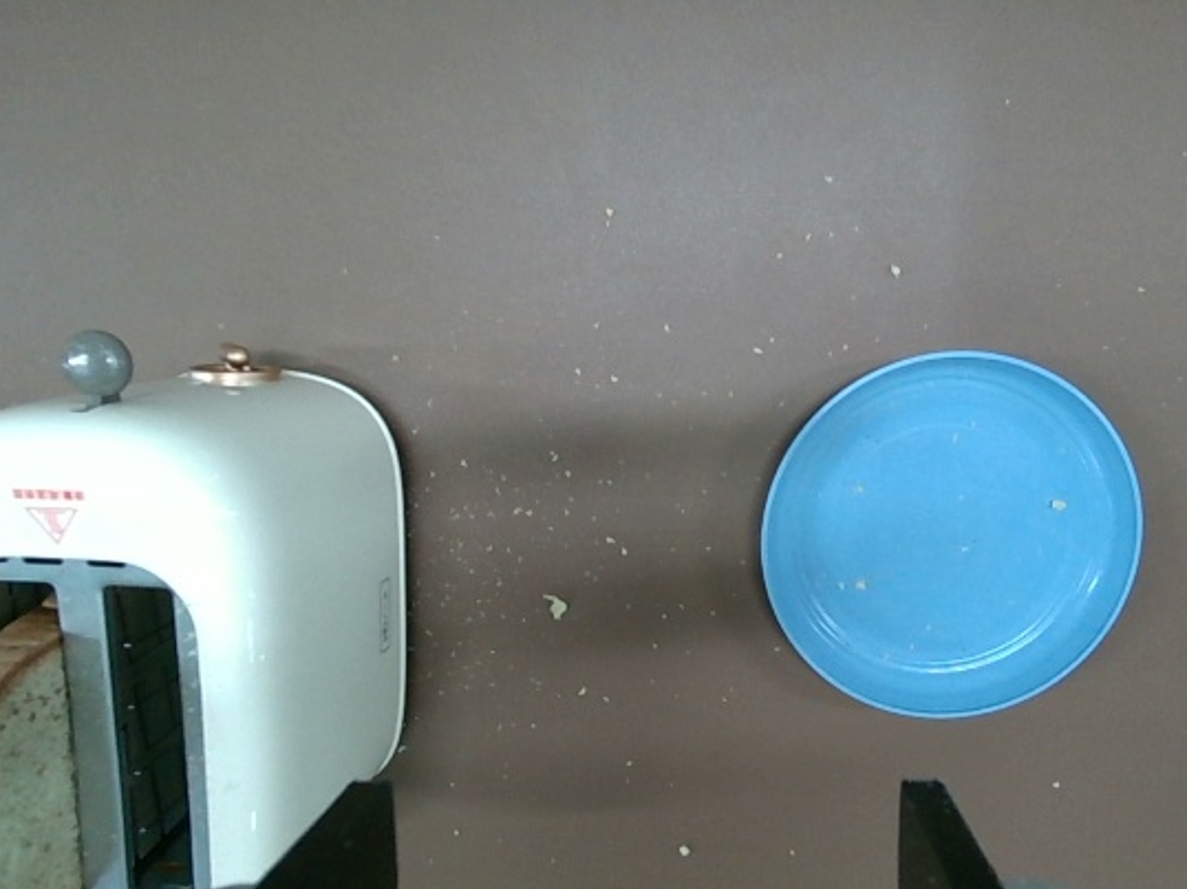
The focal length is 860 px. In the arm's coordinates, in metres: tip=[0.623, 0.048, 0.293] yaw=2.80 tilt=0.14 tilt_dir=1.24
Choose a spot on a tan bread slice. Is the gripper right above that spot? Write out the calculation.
Tan bread slice: at (38, 885)
Going straight down, the gripper lands at: (684, 466)
Error right in the picture ≈ -0.227 m
Error up in the picture ≈ -0.108 m
Picture right, in the arm's axes = (cos(yaw), sin(yaw)) = (cos(2.80), sin(2.80)) = (-0.942, 0.335)
Picture up, in the arm's axes = (-sin(yaw), cos(yaw)) = (-0.335, -0.942)
Move = error right · picture right + error up · picture up = -0.227 · (-0.942, 0.335) + (-0.108) · (-0.335, -0.942) = (0.250, 0.026) m
Goal = tip + move = (0.623, 0.048) + (0.250, 0.026) = (0.873, 0.074) m
Length of the move = √(0.250² + 0.026²) = 0.251 m
Lined up (within 0.02 m)? 0.251 ≥ 0.02, so no
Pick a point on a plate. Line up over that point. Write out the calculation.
Plate: at (954, 521)
Going straight down, the gripper lands at: (684, 466)
Error right in the picture ≈ 0.145 m
Error up in the picture ≈ -0.032 m
Picture right, in the arm's axes = (cos(yaw), sin(yaw)) = (cos(2.80), sin(2.80)) = (-0.942, 0.335)
Picture up, in the arm's axes = (-sin(yaw), cos(yaw)) = (-0.335, -0.942)
Move = error right · picture right + error up · picture up = 0.145 · (-0.942, 0.335) + (-0.032) · (-0.335, -0.942) = (-0.126, 0.079) m
Goal = tip + move = (0.623, 0.048) + (-0.126, 0.079) = (0.497, 0.127) m
Length of the move = √((-0.126)² + 0.079²) = 0.149 m
Lined up already (within 0.02 m)? 0.149 ≥ 0.02, so no
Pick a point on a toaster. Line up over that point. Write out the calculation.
Toaster: at (204, 519)
Going straight down, the gripper lands at: (684, 466)
Error right in the picture ≈ -0.164 m
Error up in the picture ≈ 0.018 m, ignoring height (the point only appears below the landing spot because of the viewpoint)
Picture right, in the arm's axes = (cos(yaw), sin(yaw)) = (cos(2.80), sin(2.80)) = (-0.942, 0.335)
Picture up, in the arm's axes = (-sin(yaw), cos(yaw)) = (-0.335, -0.942)
Move = error right · picture right + error up · picture up = -0.164 · (-0.942, 0.335) + 0.018 · (-0.335, -0.942) = (0.148, -0.072) m
Goal = tip + move = (0.623, 0.048) + (0.148, -0.072) = (0.771, -0.024) m
Length of the move = √(0.148² + (-0.072)²) = 0.165 m
Lined up already (within 0.02 m)? 0.165 ≥ 0.02, so no
